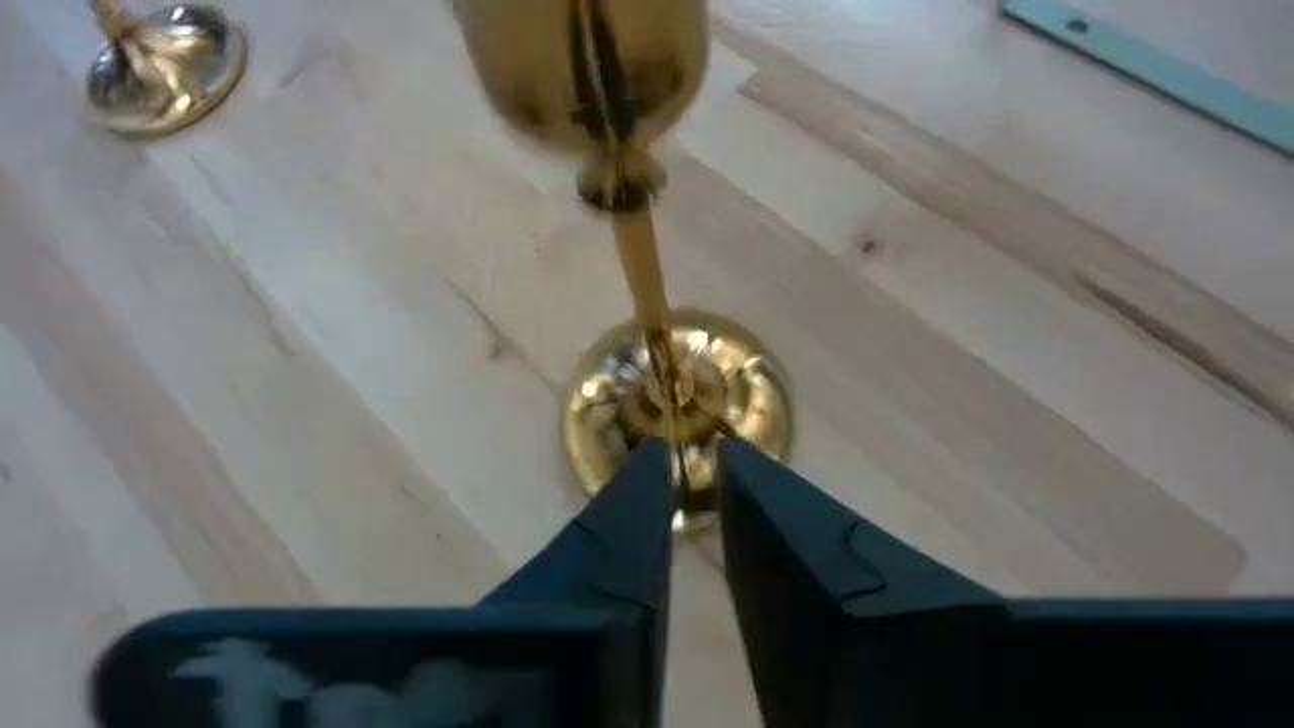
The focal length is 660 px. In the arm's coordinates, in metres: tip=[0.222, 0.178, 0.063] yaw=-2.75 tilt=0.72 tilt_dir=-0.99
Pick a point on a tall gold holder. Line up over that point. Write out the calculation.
Tall gold holder: at (591, 63)
Where the gripper would land: (726, 522)
Offset right in the picture: about -0.007 m
Offset up in the picture: about 0.033 m
Picture right, in the arm's axes = (cos(yaw), sin(yaw)) = (cos(-2.75), sin(-2.75)) = (-0.924, -0.382)
Picture up, in the arm's axes = (-sin(yaw), cos(yaw)) = (0.382, -0.924)
Move = offset right * picture right + offset up * picture up = -0.007 * (-0.924, -0.382) + 0.033 * (0.382, -0.924) = (0.019, -0.028) m
Goal = tip + move = (0.222, 0.178) + (0.019, -0.028) = (0.241, 0.150) m
Distance to move = sqrt(0.019^2 + (-0.028)^2) = 0.034 m
Already lined up (within 0.02 m)? 0.034 >= 0.02, so no
